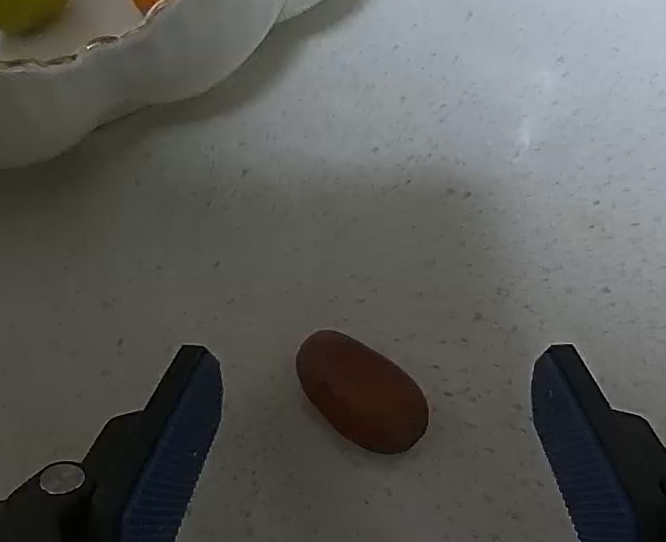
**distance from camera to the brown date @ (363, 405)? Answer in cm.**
Around 12.6 centimeters.

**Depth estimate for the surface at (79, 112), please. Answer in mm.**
Around 137 millimeters.

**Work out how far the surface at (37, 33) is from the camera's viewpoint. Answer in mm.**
Around 204 millimeters.

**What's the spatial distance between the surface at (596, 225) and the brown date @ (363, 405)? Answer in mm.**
Around 85 millimeters.

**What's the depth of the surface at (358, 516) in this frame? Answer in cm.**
Around 12.6 centimeters.

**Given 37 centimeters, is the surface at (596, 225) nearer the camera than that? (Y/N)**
Y.

